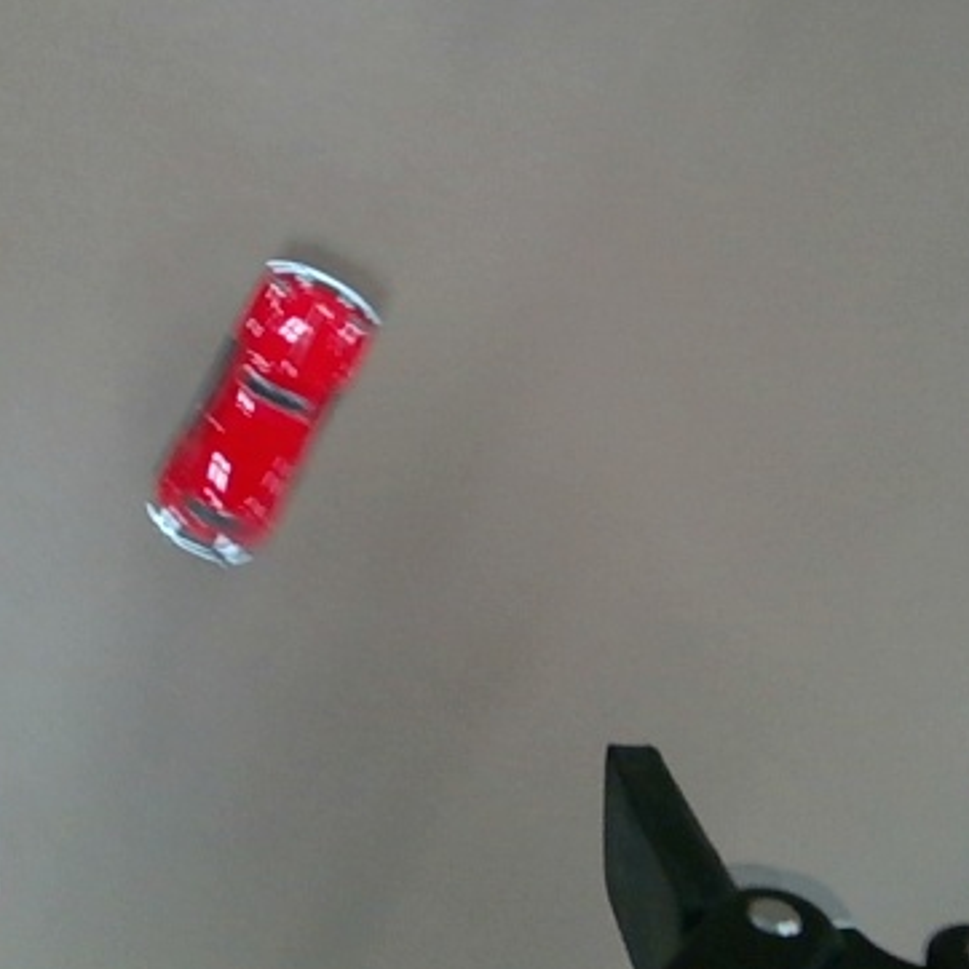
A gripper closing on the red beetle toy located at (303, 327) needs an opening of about 4 centimetres.
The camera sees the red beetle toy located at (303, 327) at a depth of 37 centimetres.
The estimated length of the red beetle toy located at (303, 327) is 12 centimetres.
